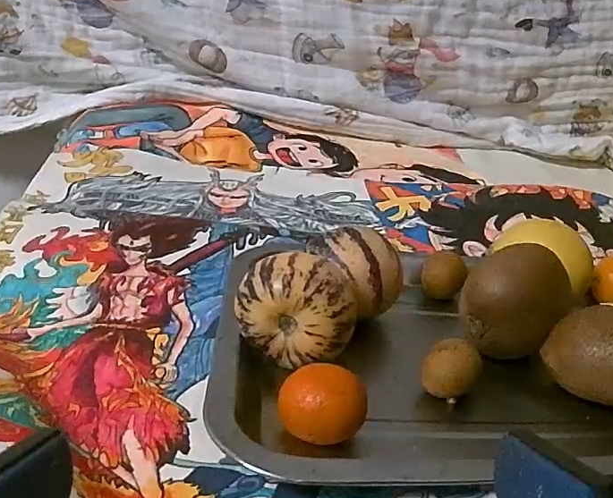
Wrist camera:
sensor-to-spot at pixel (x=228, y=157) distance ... 55 cm.
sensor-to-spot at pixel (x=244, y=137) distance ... 58 cm.
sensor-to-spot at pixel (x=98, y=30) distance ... 60 cm.
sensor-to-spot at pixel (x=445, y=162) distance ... 62 cm.
